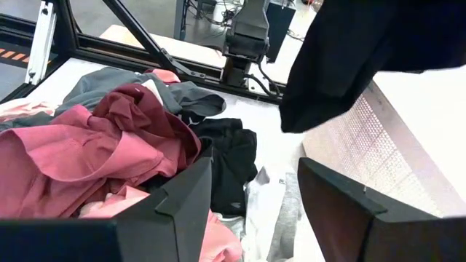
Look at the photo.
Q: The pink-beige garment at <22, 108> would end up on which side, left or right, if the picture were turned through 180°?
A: right
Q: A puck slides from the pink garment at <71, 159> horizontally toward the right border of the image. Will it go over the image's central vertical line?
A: yes
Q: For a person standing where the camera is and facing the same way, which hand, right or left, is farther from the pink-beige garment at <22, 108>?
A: right
